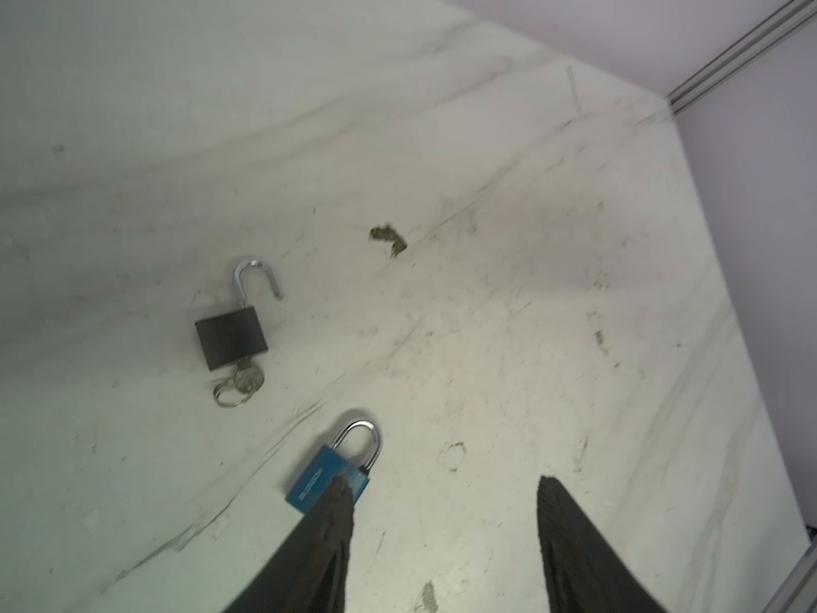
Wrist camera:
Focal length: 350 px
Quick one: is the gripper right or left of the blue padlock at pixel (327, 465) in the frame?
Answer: right
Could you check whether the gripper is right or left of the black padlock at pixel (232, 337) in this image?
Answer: right
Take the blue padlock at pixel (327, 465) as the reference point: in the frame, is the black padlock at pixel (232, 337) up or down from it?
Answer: up
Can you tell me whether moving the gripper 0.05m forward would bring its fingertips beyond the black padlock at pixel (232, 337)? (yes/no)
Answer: no
